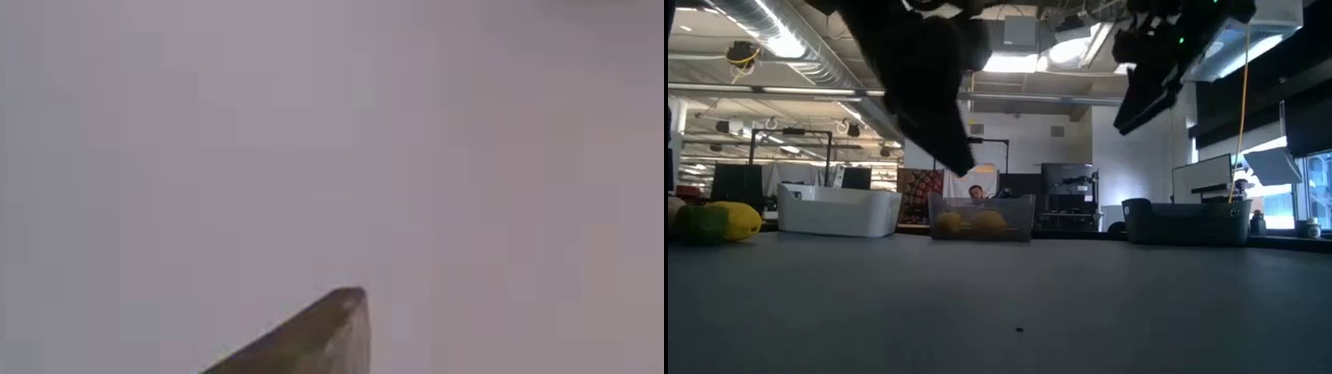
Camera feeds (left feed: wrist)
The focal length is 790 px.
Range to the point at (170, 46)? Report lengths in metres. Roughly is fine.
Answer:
0.33 metres
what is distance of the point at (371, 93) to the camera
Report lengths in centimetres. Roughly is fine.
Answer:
31 centimetres
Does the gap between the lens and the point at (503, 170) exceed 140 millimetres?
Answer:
yes
